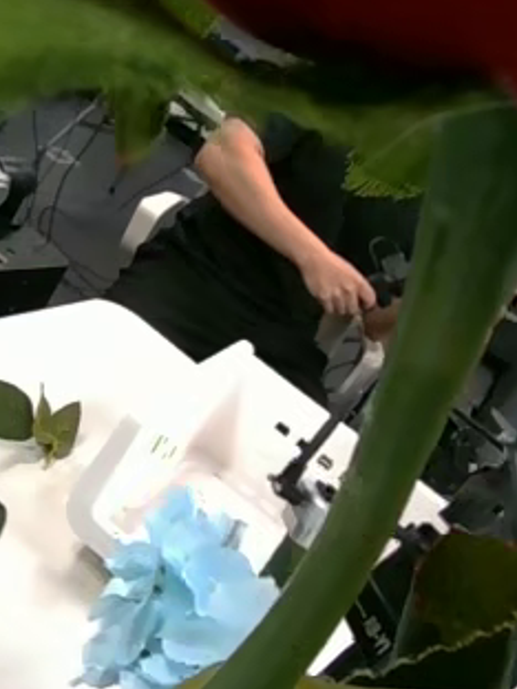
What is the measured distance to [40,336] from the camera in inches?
34.17

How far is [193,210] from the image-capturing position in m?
1.681

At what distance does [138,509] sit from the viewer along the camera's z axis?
71.0 cm

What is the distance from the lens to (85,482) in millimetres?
603

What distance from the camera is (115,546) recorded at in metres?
0.606

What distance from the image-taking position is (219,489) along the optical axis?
822 mm

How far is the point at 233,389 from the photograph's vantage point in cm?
83.3

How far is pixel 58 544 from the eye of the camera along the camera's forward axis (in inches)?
24.54
